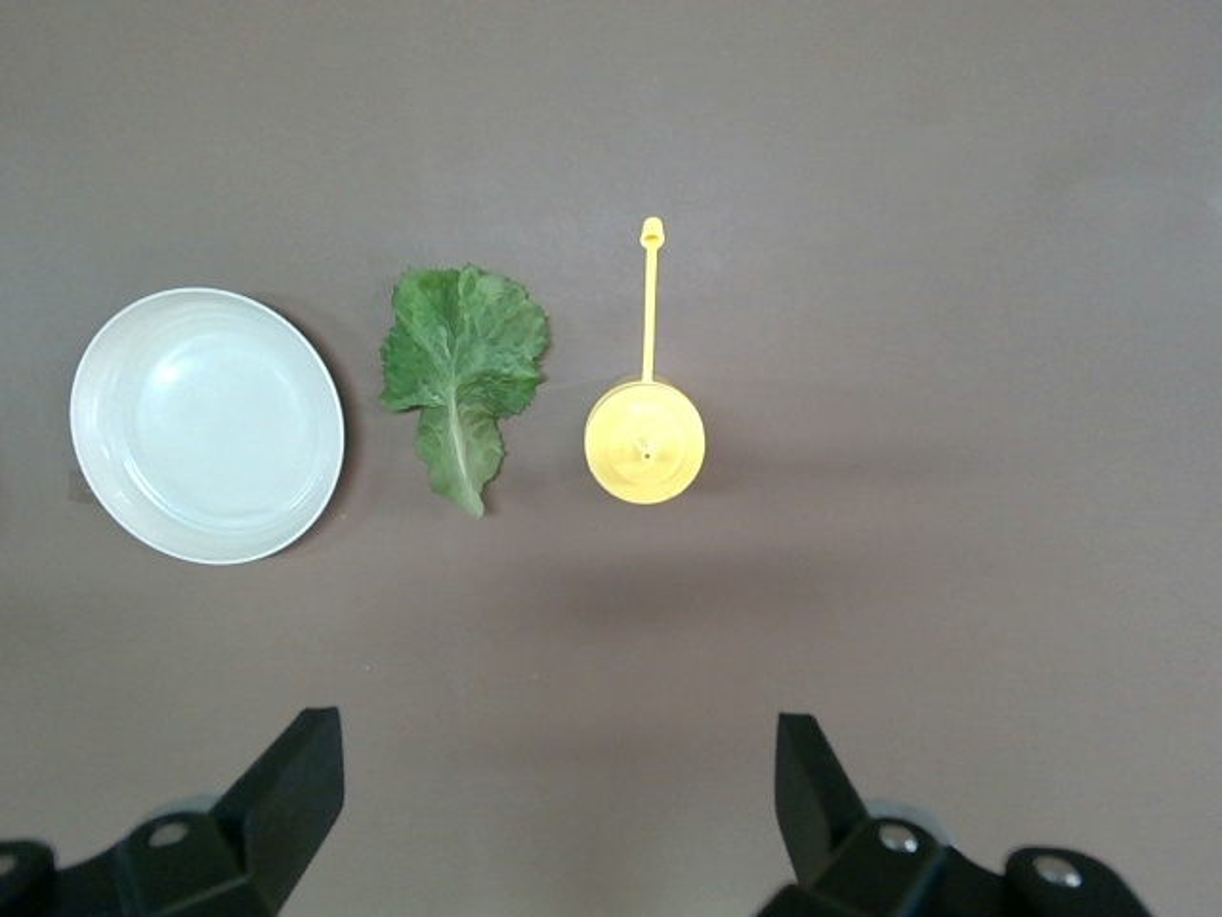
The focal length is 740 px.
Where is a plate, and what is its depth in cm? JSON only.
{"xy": [205, 402], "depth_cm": 53.9}
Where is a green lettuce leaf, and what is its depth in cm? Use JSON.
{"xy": [464, 344], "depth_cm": 51.8}
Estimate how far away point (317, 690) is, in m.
0.578
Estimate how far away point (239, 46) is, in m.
0.507
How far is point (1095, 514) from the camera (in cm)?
53.9
